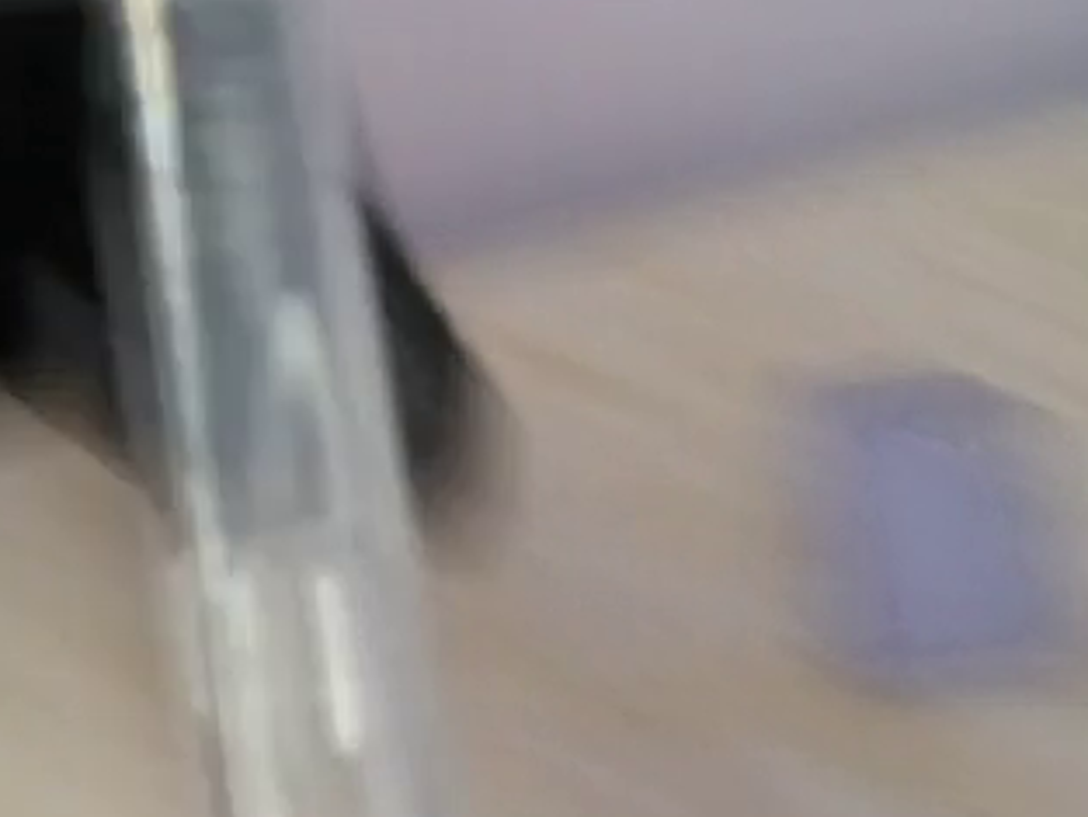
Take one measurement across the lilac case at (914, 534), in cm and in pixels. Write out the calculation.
Physical span ≈ 8.2 cm
Edges: (810, 546), (1052, 519)
Span in pixels = sqrt((1052 - 810)^2 + (546 - 519)^2) = 244 px
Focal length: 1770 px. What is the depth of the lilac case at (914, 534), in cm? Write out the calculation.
Depth = focal length * physical span / span in pixels = 1770 * 8.2 / 244 = 59.5 cm
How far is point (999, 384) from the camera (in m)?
0.629
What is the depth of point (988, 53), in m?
0.830
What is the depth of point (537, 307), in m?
0.707
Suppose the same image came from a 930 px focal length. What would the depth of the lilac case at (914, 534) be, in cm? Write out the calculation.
Depth = focal length * physical span / span in pixels = 930 * 8.2 / 244 = 31.3 cm
